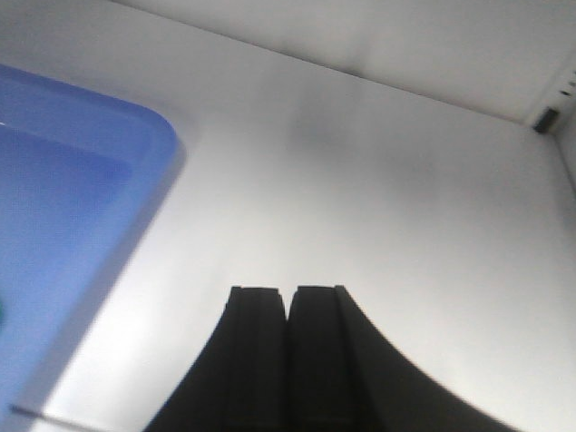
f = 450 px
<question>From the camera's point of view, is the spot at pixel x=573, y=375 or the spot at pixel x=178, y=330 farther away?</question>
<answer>The spot at pixel x=573, y=375</answer>
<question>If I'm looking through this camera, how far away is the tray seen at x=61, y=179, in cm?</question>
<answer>27.0 cm</answer>
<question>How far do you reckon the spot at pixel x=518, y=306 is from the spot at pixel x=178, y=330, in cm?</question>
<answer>21.3 cm</answer>
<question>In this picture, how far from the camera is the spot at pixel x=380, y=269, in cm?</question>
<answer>28.6 cm</answer>
